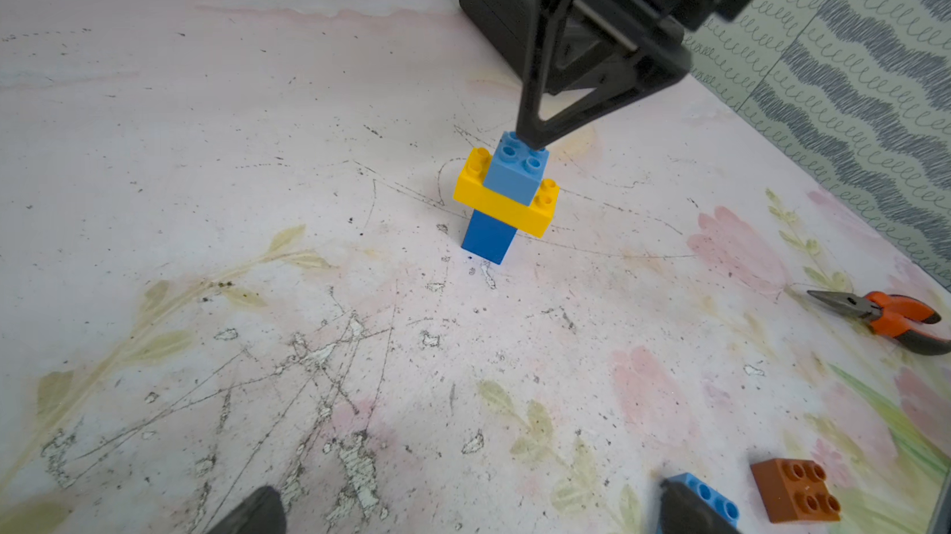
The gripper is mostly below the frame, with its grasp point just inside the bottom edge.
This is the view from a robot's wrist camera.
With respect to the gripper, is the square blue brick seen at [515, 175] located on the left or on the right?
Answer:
Right
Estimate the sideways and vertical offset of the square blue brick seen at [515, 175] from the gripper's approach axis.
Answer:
Right: 26 mm, up: 41 mm
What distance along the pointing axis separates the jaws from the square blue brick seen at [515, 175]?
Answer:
~169 mm
